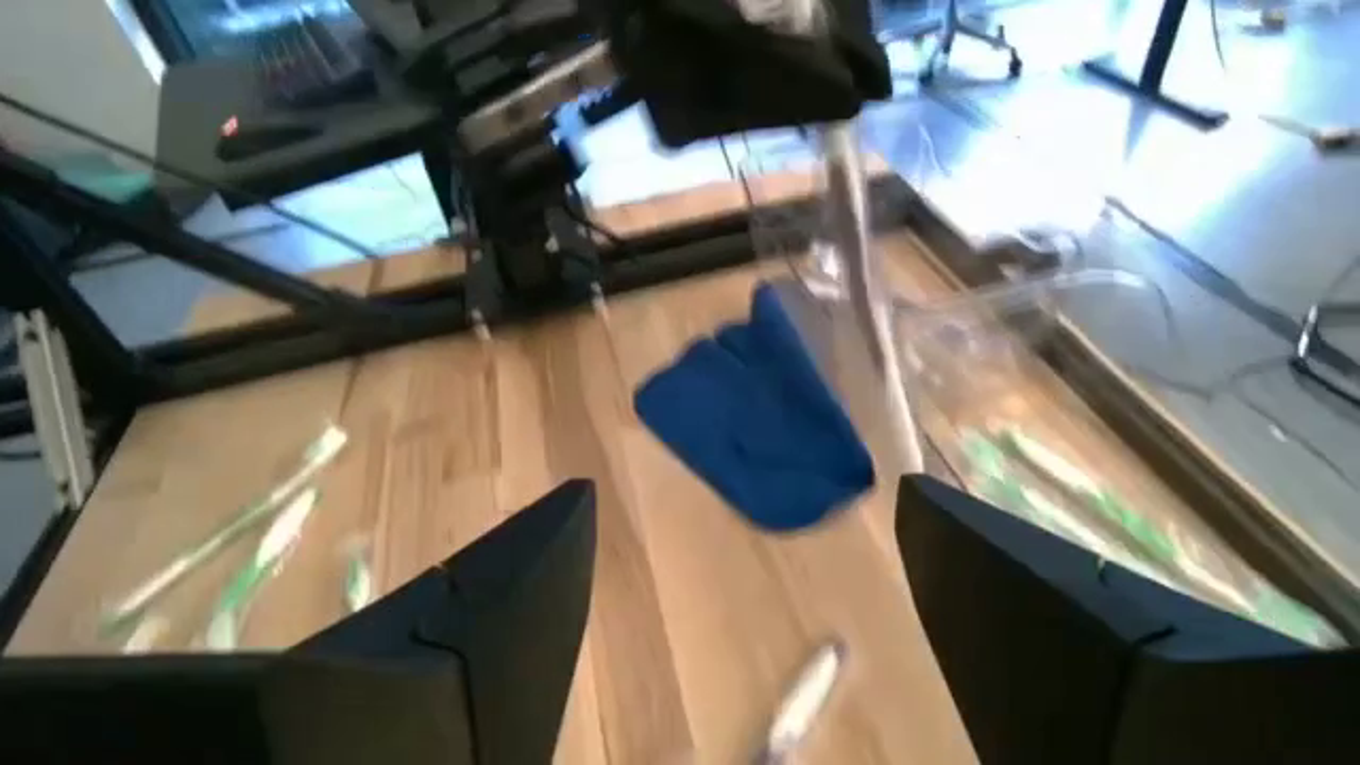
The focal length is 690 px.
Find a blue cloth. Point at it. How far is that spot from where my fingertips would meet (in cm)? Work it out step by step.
Where the fingertips would meet: at (761, 498), depth ≈ 10.9 cm
Blue cloth: at (738, 406), depth ≈ 50.9 cm
Ahead = object depth - fingertip depth = 50.9 - 10.9 = 40.0 cm
Right of the fingertips ≈ 2.2 cm
Down from the fingertips ≈ 0.0 cm
Straight-line distance = sqrt(ahead^2 + right^2 + down^2) = sqrt(40.0^2 + 2.2^2 + 0.0^2) = 40.1 cm
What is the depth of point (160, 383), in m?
0.586
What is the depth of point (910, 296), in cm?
58.3
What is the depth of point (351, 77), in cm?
94.5
